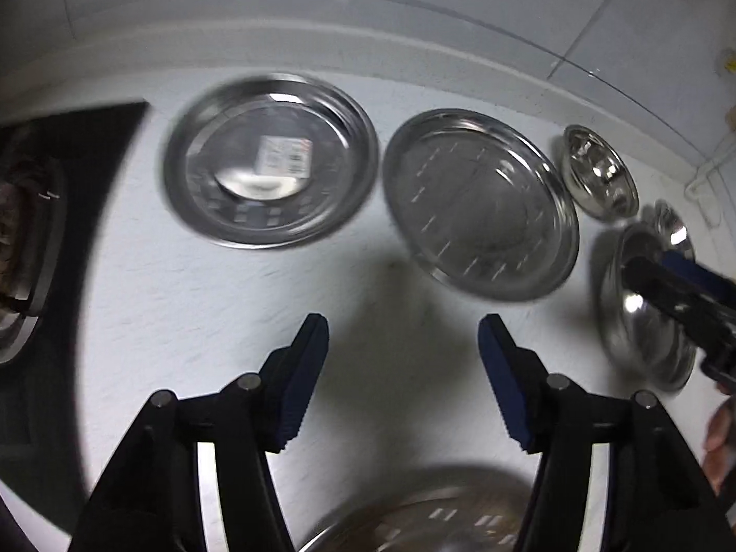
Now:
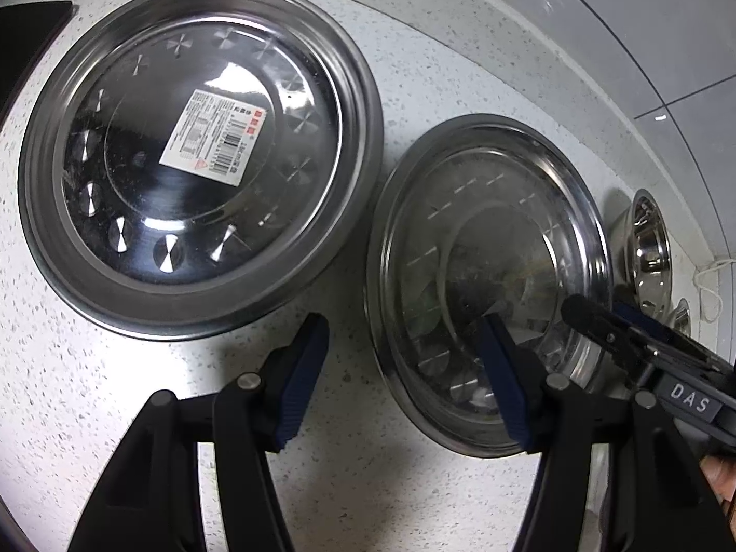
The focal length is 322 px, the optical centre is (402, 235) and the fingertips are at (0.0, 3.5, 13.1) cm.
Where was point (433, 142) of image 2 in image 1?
[403, 134]
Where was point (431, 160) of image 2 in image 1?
[406, 145]
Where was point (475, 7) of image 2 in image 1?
[407, 50]
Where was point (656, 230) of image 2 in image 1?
[599, 149]
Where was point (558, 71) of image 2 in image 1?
[476, 70]
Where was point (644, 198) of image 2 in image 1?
[577, 130]
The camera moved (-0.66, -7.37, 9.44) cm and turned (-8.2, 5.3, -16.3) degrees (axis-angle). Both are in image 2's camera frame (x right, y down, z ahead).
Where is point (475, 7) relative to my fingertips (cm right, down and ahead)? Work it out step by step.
In image 1: (407, 50)
Lens distortion: too large to triangulate
Depth by eye ≈ 14.8 cm
Right of the camera ≈ 4.2 cm
Down from the camera ≈ -13.3 cm
Offset = (right, down, depth) - fingertips = (4.2, -13.3, 14.8) - (0.0, 3.5, 13.1) = (4.2, -16.8, 1.7) cm
Would the fingertips close on that exact spot? no
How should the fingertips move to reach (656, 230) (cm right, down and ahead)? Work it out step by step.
In image 1: (599, 149)
Lens distortion: large, but it has little effect on this depth
With the camera's turn undone = (599, 149) rotated by (8.2, -5.3, 16.3) degrees = (588, 159)
Disparity in y = 159 - 230 = -71 px
Pixels from centre = 159 - 235 = -76 px
Depth = (focal length * move down - pixels from centre * move ahead) / disparity = (322 * (-7.37) - (-76) * 9.44) / (-71) = (-2373.14 - (-717.44)) / (-71) = -1655.7 / (-71) = 23.3 cm
Right of the camera ≈ 23.9 cm
Down from the camera ≈ -0.5 cm
Offset = (right, down, depth) - fingertips = (23.9, -0.5, 23.3) - (0.0, 3.5, 13.1) = (23.9, -4.0, 10.2) cm
Would the fingertips close on that exact spot? no
